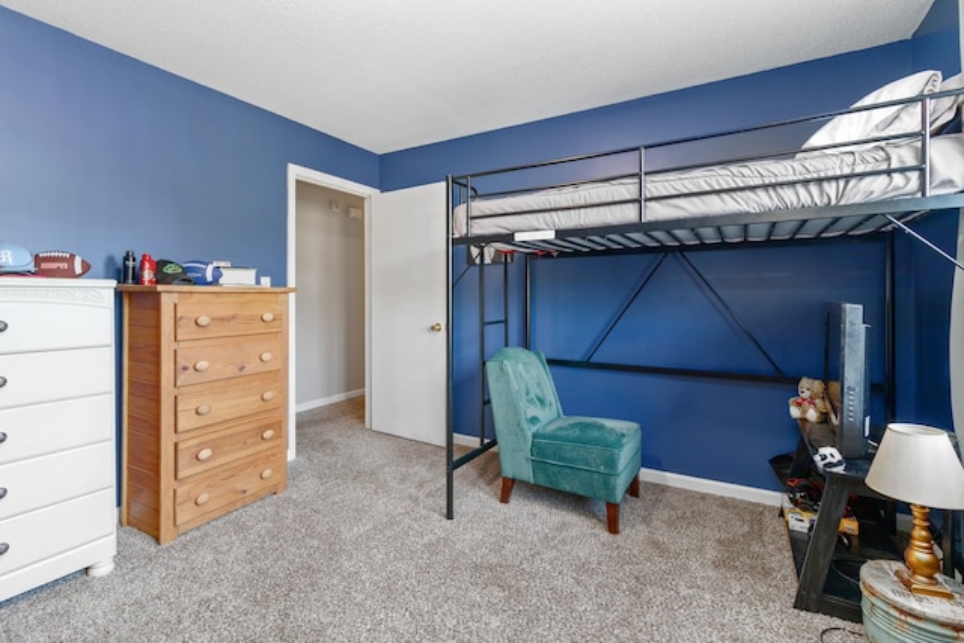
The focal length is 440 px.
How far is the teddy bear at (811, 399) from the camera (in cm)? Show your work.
Edges: (811, 377), (811, 422)
True size: about 21.5 cm
Size in pixels = 422 - 377 = 45 px
Depth = focal length * true size / size in pixels = 440 * 21.5 / 45 = 210.2 cm
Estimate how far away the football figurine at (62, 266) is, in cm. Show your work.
Edges: (33, 263), (91, 265)
True size: about 23.4 cm
Size in pixels = sqrt((91 - 33)^2 + (265 - 263)^2) = 58 px
Depth = focal length * true size / size in pixels = 440 * 23.4 / 58 = 177.5 cm
